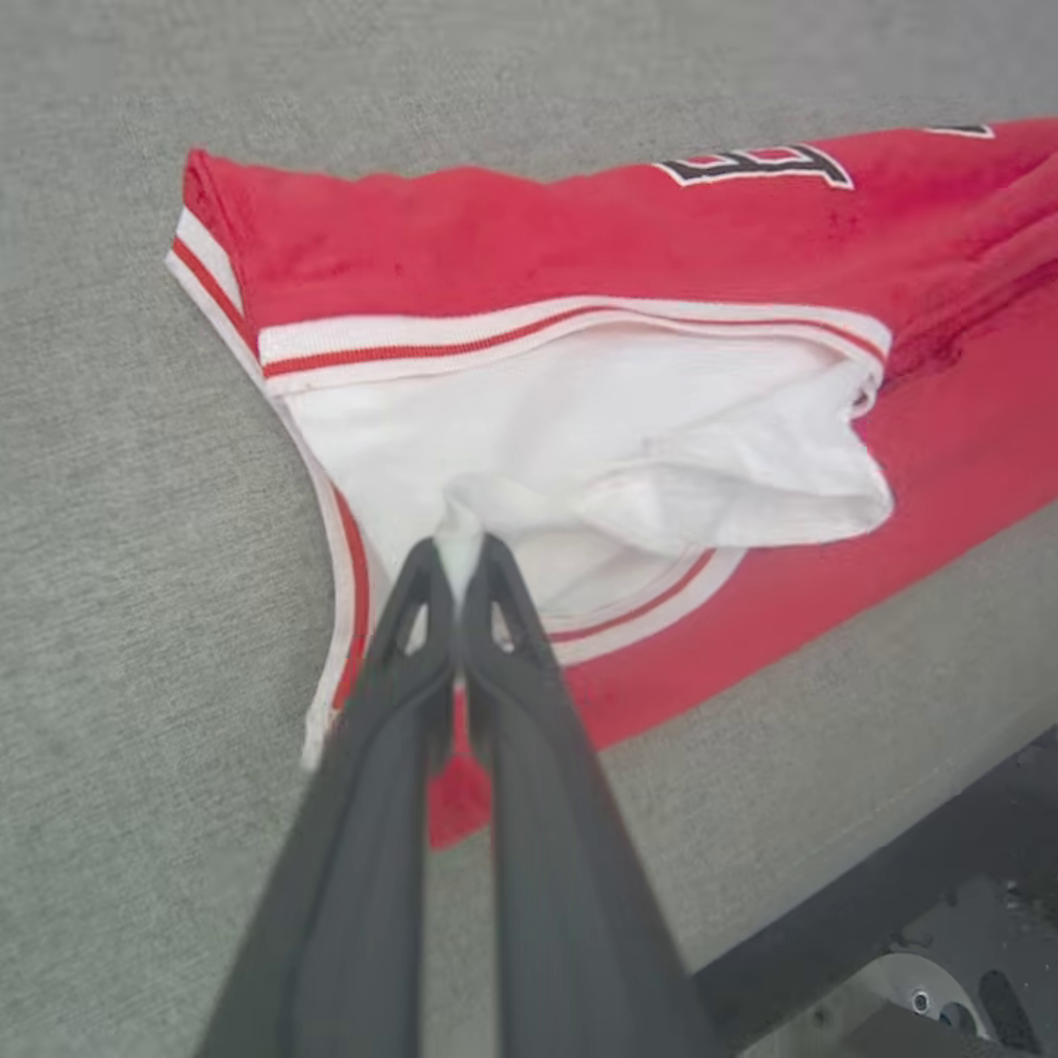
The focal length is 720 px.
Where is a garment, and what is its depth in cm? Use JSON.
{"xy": [585, 357], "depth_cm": 19.1}
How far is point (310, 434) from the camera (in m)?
0.18
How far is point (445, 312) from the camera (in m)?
0.19
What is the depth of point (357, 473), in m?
0.18
